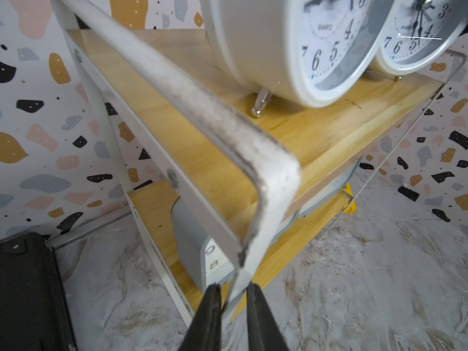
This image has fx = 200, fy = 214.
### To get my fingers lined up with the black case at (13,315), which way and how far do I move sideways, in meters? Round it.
0.28 m to the left

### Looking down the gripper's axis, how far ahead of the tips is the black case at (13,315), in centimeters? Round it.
9 cm

